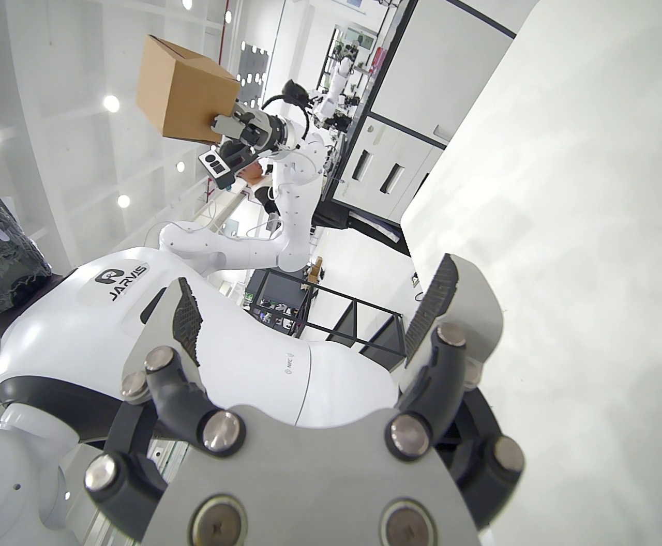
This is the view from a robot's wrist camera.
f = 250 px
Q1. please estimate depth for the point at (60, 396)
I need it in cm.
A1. About 27.1 centimeters.

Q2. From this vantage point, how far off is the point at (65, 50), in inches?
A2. About 111.7 inches.

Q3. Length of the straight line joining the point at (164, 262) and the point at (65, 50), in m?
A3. About 4.741 meters.

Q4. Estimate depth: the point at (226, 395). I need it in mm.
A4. About 361 millimeters.

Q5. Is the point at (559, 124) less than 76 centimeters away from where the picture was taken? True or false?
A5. True.

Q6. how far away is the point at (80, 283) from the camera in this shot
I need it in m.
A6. About 0.333 meters.

